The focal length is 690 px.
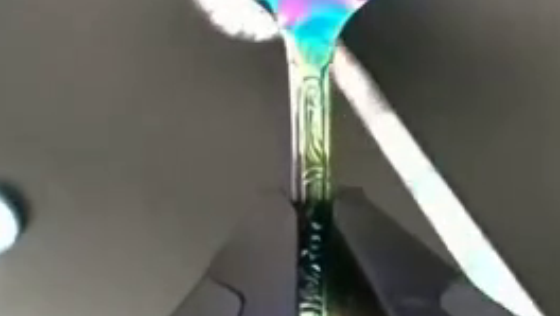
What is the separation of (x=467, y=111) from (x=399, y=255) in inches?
3.47

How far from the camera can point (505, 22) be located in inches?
6.09

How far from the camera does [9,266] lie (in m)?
0.191

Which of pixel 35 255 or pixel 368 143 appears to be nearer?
pixel 368 143

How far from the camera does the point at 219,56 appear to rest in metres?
0.164

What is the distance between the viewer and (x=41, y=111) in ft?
0.571

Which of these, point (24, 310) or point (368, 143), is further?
point (24, 310)

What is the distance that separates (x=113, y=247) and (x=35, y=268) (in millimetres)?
25

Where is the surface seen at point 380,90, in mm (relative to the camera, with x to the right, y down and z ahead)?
(23, -16, 163)

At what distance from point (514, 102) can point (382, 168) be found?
0.034m

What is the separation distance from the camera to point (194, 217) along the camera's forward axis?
179 millimetres

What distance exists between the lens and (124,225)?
0.182m

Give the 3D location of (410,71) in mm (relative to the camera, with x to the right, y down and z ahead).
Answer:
(30, -20, 161)

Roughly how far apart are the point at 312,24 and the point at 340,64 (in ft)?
0.220

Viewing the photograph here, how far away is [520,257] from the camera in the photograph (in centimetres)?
17.3

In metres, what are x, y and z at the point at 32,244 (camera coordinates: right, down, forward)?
(-0.069, 0.024, 0.187)

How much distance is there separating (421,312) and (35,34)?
13.2cm

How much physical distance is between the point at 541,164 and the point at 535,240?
2.0 cm

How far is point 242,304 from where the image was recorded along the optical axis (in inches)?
2.72

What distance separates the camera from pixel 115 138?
0.174 m
